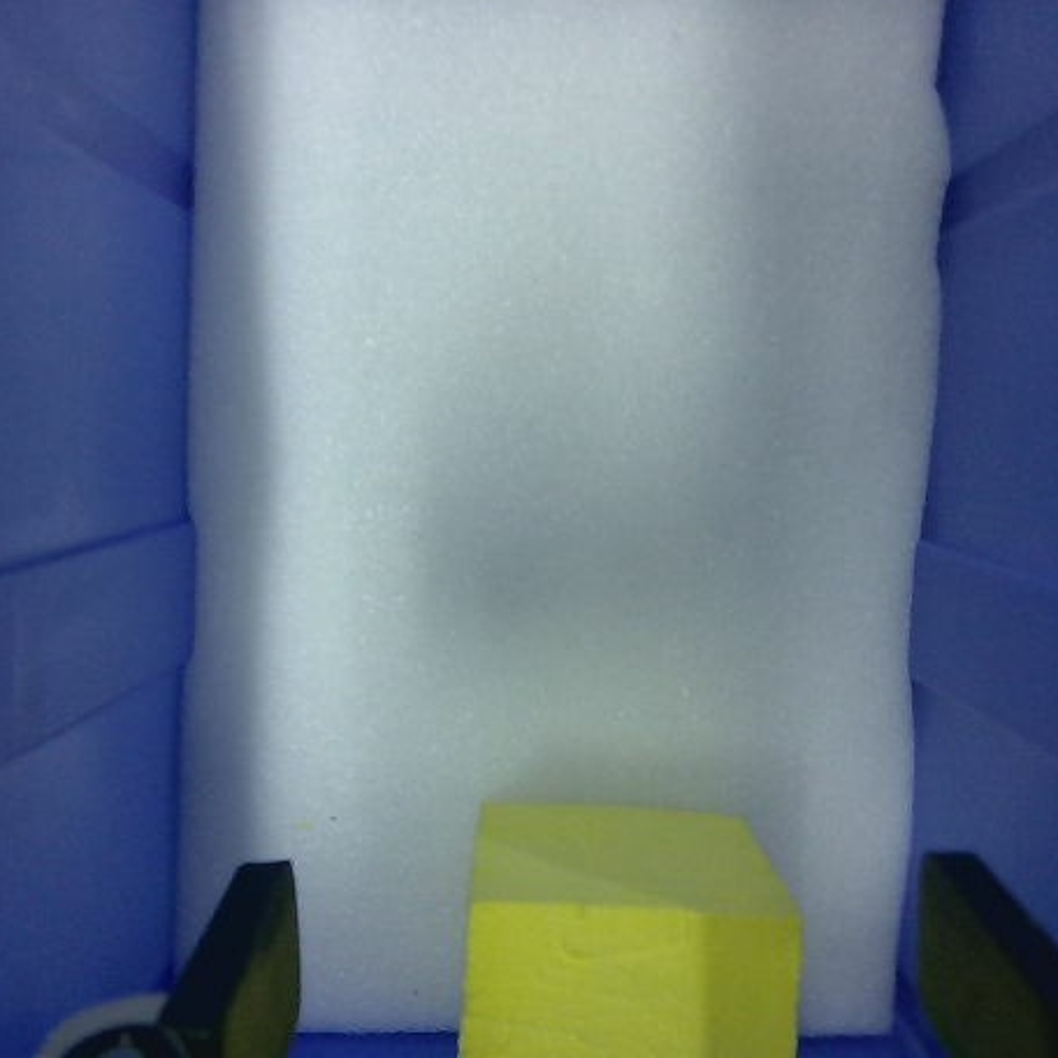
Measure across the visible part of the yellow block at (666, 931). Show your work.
True span ≈ 5.9 cm
Endpoints: (469, 931), (799, 931)
Apparent span = 799 - 469 = 330 px
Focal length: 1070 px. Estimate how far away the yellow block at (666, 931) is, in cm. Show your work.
Depth = focal length * true span / apparent span = 1070 * 5.9 / 330 = 19.1 cm
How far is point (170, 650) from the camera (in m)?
0.238
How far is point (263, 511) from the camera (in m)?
0.249
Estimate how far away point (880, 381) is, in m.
0.246
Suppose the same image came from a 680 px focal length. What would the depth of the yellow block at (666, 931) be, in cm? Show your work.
Depth = focal length * true span / apparent span = 680 * 5.9 / 330 = 12.2 cm
